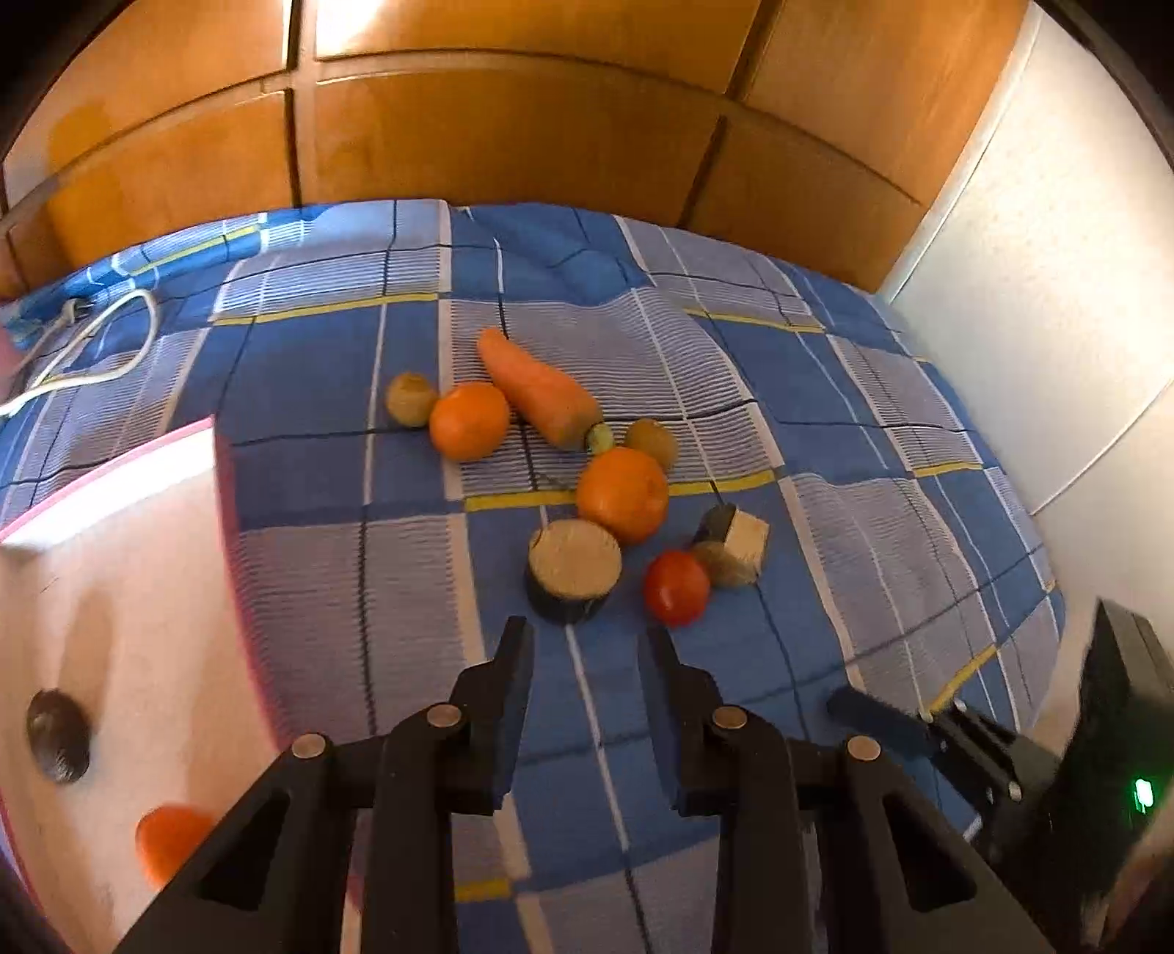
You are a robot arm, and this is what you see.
**Question:** What's the z-distance of the dark-skinned round vegetable slice from the camera (centimetres)? Answer in a sentence.
**Answer:** It's about 16.0 cm away.

**Question:** What's the z-distance of the blue checked cloth from the camera (centimetres)? Answer in a sentence.
**Answer:** It's about 30.1 cm away.

**Question:** Do you know how wide the dark-skinned round vegetable slice is (centimetres)? Tell me briefly.
**Answer:** About 3.4 cm across.

**Question:** what's the real distance the dark-skinned round vegetable slice @ column 574, row 569 to the blue checked cloth @ column 844, row 412
Report lengths in centimetres. Tell me briefly.
**Answer:** Around 26.7 cm, point to point.

